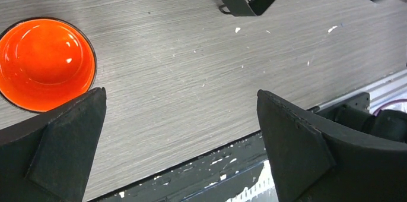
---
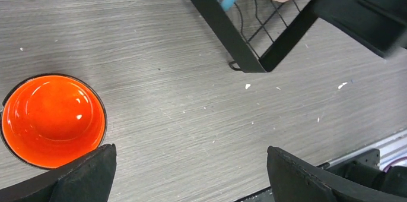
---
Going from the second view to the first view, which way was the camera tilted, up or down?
down
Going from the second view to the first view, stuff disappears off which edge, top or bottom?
top
